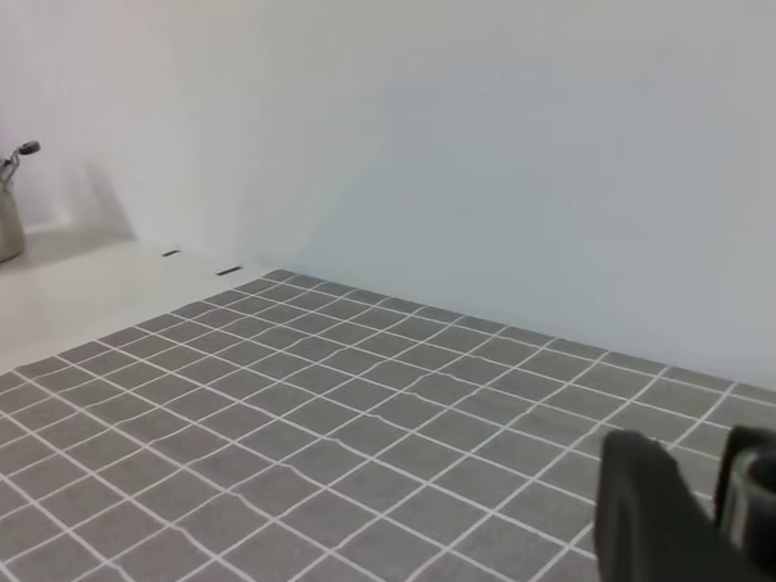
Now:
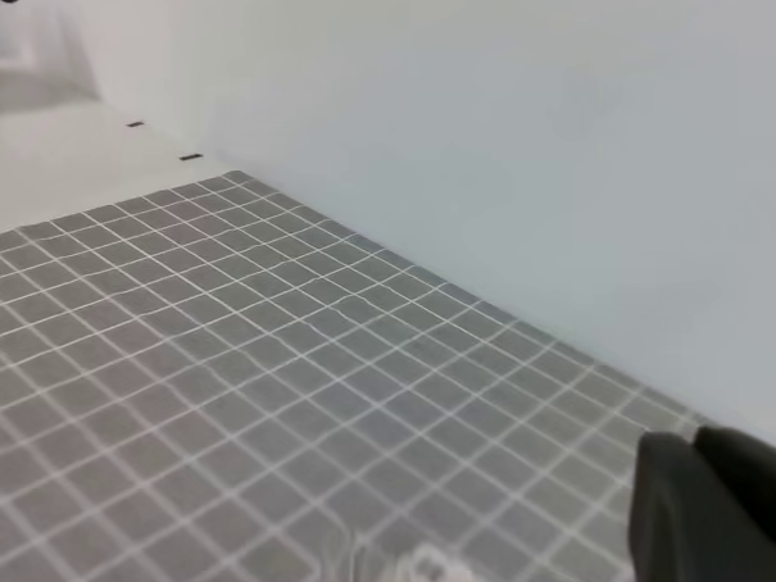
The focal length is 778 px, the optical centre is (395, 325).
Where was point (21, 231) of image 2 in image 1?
[19, 371]
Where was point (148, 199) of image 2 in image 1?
[175, 314]
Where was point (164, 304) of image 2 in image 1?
[185, 422]
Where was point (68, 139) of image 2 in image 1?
[96, 278]
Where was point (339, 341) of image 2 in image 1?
[420, 429]
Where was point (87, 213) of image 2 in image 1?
[102, 340]
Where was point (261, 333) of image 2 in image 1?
[311, 436]
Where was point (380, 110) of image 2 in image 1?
[427, 141]
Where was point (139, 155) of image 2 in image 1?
[171, 278]
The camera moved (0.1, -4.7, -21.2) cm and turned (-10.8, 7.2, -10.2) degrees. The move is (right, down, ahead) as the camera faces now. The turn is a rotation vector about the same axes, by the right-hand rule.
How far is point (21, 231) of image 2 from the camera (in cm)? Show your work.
Same point in image 1: (19, 371)
Lens distortion: small
With the camera's turn undone = (19, 371) rotated by (10.8, -7.2, 10.2) degrees = (-106, 139)
Shift in x = -106 - 21 = -127 px
Pixels from centre = -106 - 395 = -501 px
Depth = (focal length · move right - pixels from centre · move ahead) / shift = (778 · 0.1 - (-501) · (-21.2)) / (-127) = (77.8 - 10621.2) / (-127) = -10543.4 / (-127) = 83.0 cm
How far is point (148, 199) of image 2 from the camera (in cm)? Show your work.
Same point in image 1: (175, 314)
Lens distortion: small
With the camera's turn undone = (175, 314) rotated by (10.8, -7.2, 10.2) degrees = (77, 111)
Shift in y = 111 - 199 = -88 px
Pixels from centre = 111 - 325 = -214 px
Depth = (focal length · move down - pixels from centre · move ahead) / shift = (778 · (-4.7) - (-214) · (-21.2)) / (-88) = (-3656.6 - 4536.8) / (-88) = -8193.4 / (-88) = 93.1 cm
